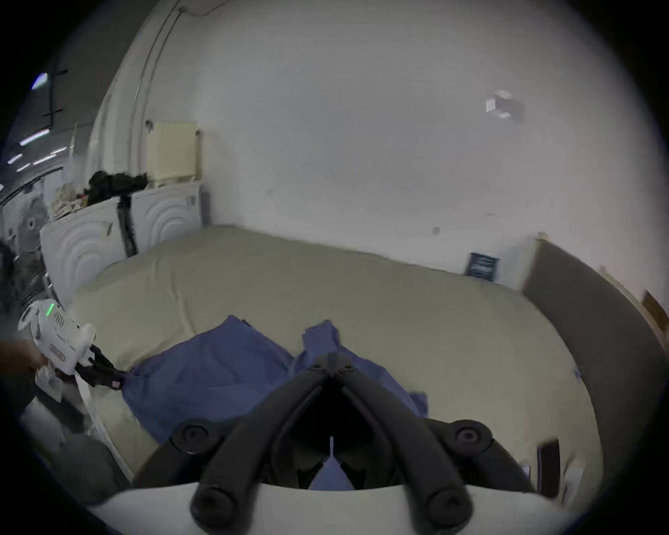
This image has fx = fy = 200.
Question: What's the z-distance of the point at (312, 192) from the camera? Report lengths in inches. Format: JSON
Answer: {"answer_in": 41.0}

Question: Measure the point at (248, 179) to the point at (508, 229), straight line. Report lengths in inches. Format: JSON
Answer: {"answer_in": 61.5}

Question: Could you estimate how much farther the point at (248, 179) is from the camera than the point at (508, 229)? Report lengths in inches. Format: JSON
Answer: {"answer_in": 15.2}

Question: Is it the point at (416, 330) or the point at (371, 278) that's closer to the camera? Format: JSON
Answer: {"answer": "point at (416, 330)"}

Question: Need the farther of the point at (478, 130) and the point at (502, 336) from the camera. Format: JSON
Answer: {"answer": "point at (478, 130)"}

Question: Distance, the point at (502, 336) to the point at (416, 330)? Report lengths in inches. Format: JSON
Answer: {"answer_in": 12.2}

Question: How long would a straight line from the point at (478, 130) to the point at (371, 278) be? Report lengths in inches. Format: JSON
Answer: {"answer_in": 35.8}

